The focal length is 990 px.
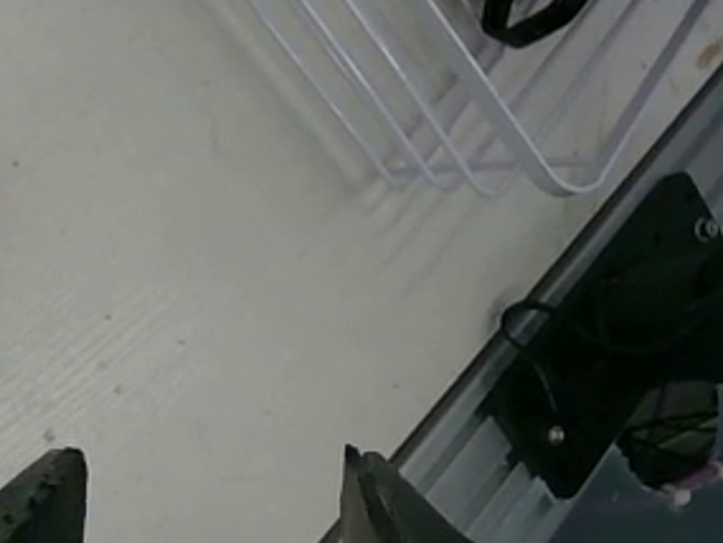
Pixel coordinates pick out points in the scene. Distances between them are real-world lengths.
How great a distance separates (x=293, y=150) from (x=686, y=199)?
10.41 inches

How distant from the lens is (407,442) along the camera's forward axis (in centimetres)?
45.7

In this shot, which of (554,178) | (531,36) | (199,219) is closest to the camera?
(554,178)

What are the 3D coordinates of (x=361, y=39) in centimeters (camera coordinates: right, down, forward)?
(-0.1, -10.7, 46.9)

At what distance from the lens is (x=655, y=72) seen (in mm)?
564

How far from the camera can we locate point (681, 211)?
23.06 inches

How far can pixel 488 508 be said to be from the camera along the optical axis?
18.79 inches

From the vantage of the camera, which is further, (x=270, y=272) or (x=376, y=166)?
(x=376, y=166)

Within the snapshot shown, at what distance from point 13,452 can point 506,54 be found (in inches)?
12.51

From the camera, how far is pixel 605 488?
529mm

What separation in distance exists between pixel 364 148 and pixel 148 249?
12.2cm

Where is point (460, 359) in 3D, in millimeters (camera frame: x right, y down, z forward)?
(47, 43, 483)

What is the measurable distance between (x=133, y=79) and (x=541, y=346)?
23.9 cm

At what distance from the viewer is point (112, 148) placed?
38.4 centimetres

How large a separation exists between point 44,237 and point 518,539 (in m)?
0.27

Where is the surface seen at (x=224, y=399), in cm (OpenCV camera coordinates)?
(-5.6, 5.3, 40.0)

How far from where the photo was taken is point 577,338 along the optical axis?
1.682 ft

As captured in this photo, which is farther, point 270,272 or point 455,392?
point 455,392

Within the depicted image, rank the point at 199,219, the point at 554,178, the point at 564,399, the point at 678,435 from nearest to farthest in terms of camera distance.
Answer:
1. the point at 554,178
2. the point at 199,219
3. the point at 564,399
4. the point at 678,435

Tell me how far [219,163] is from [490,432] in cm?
18.8

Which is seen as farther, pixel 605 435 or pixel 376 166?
pixel 605 435

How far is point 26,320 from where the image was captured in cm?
35.4

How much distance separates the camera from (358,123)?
1.513 feet
